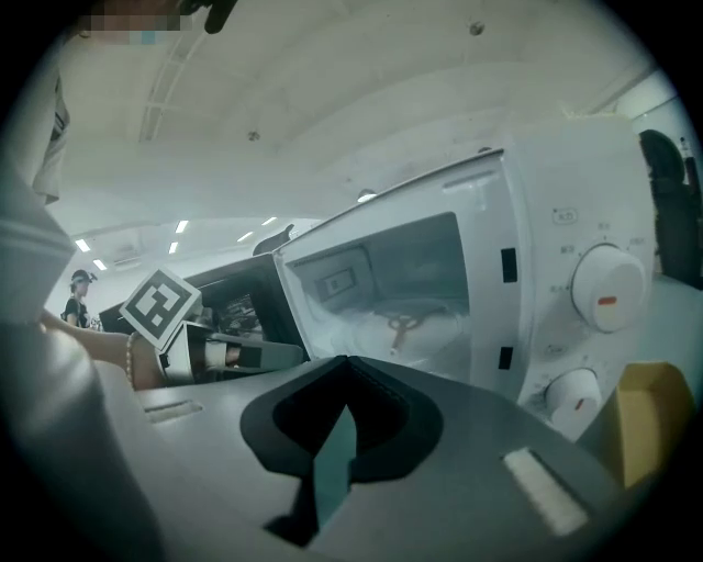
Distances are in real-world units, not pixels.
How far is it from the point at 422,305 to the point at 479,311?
0.860ft

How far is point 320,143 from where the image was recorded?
2260 mm

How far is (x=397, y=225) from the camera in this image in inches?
5.47

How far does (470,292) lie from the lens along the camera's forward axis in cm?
11.4

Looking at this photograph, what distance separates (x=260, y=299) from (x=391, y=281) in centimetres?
32.8

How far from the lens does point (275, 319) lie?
29.8cm

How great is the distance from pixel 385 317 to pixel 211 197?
2.695m

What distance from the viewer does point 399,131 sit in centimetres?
219.2

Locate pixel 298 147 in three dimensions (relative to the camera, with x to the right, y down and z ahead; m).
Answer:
(-0.812, -2.099, 2.233)

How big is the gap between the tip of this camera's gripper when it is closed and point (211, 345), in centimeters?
11.6

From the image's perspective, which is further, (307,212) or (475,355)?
(307,212)

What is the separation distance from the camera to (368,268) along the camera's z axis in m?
0.481

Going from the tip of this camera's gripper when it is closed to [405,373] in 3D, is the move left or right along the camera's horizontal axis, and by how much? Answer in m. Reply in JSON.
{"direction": "right", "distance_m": 0.036}

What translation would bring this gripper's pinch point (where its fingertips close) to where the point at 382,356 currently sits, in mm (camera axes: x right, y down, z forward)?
(59, 67, 137)

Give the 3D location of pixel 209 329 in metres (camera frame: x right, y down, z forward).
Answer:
(-0.123, 0.045, 0.120)

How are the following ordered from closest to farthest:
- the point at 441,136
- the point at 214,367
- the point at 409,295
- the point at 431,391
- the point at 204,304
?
1. the point at 431,391
2. the point at 214,367
3. the point at 204,304
4. the point at 409,295
5. the point at 441,136

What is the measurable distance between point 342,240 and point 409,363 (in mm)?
184

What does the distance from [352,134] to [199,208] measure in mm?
2505

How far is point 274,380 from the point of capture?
0.070 m

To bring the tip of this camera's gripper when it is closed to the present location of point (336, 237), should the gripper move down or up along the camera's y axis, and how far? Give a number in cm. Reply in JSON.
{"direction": "up", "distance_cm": 10.0}

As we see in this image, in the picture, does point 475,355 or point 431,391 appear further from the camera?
point 475,355

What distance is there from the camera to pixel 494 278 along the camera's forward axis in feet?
0.325

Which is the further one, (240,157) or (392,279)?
(240,157)

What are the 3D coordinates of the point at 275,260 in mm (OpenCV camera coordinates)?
(-135, -33, 292)

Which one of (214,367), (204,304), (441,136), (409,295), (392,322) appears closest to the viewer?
(214,367)

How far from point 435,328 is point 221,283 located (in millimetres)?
377

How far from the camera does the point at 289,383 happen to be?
0.068 m
